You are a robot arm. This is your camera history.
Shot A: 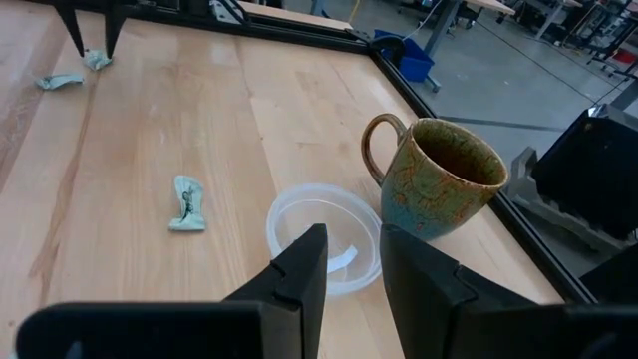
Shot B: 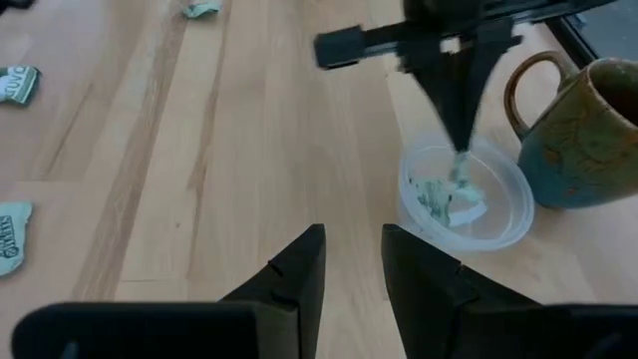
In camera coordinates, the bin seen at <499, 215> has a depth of twenty-six centimetres.
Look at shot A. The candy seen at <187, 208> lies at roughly thirty centimetres from the camera.
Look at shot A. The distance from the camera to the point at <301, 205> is twenty-nine centimetres.
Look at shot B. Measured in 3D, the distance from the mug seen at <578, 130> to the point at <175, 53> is thirty-eight centimetres.
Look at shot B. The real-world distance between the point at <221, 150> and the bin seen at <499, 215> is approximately twenty-four centimetres.
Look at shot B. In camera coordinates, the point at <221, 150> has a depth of twenty-nine centimetres.
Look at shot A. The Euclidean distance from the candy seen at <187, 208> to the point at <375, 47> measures fifty-nine centimetres.
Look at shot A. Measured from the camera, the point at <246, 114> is forty-three centimetres away.
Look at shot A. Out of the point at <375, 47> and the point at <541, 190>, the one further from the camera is the point at <541, 190>.
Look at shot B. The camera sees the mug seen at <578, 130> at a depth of twenty-four centimetres.
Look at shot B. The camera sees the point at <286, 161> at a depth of twenty-nine centimetres.
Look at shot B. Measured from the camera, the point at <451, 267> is seven centimetres away.
